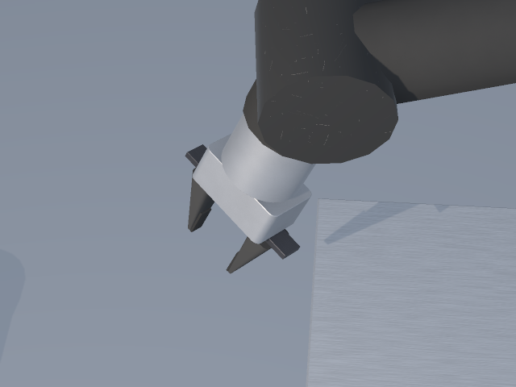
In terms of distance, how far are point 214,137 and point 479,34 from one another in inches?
55.45

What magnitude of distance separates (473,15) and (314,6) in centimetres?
12.2

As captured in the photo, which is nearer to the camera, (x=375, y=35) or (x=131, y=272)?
(x=375, y=35)

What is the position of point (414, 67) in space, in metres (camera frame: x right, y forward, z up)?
(0.118, 1.075, 0.095)

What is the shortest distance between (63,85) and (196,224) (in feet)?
4.204

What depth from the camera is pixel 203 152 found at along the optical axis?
49.81 inches

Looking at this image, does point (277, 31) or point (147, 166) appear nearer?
point (277, 31)

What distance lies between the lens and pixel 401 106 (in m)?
2.479

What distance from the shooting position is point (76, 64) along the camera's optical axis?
2552 mm

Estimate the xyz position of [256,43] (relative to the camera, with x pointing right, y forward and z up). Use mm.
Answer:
(-1, 1136, 119)

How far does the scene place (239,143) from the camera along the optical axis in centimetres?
117.7

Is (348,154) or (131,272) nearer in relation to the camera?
(348,154)

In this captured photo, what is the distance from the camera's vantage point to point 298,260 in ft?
7.520

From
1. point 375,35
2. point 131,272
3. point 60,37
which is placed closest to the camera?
point 375,35

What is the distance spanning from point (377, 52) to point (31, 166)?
1422mm

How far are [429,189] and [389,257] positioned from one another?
3.110 ft

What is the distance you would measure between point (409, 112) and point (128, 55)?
0.516 meters

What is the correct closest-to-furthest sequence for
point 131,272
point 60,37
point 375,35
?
1. point 375,35
2. point 131,272
3. point 60,37

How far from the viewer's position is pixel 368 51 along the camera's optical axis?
107.8 cm

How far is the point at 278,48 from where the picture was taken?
108.8cm

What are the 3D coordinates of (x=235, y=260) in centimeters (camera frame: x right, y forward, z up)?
(-2.0, 127.0, -6.0)

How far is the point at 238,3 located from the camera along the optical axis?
103.69 inches

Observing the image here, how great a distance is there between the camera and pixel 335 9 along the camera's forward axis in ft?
3.583
